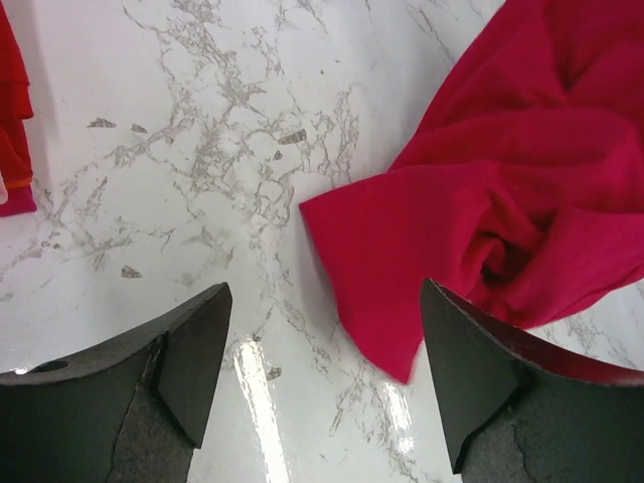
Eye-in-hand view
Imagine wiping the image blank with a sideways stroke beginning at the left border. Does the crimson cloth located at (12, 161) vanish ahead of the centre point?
Yes

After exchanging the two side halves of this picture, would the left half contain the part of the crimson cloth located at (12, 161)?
No

